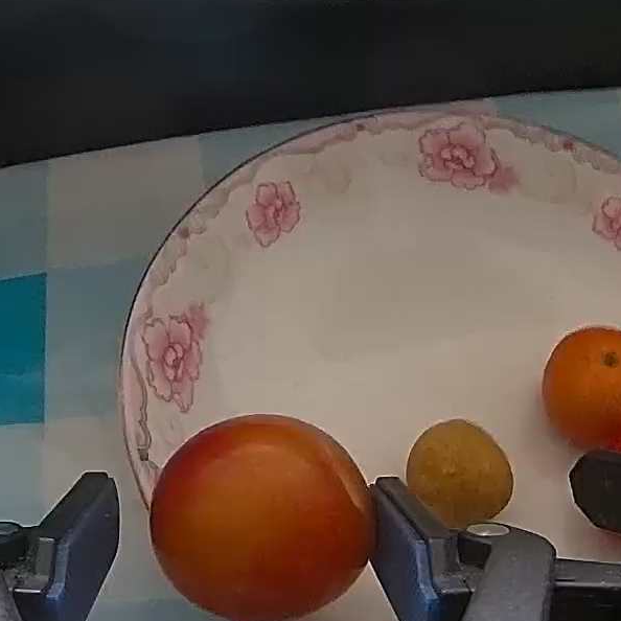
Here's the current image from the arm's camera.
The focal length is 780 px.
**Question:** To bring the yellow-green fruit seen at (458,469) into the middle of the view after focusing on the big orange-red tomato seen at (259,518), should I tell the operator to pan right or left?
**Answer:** Right

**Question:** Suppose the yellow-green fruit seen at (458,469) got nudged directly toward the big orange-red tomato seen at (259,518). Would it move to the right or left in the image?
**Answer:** Left

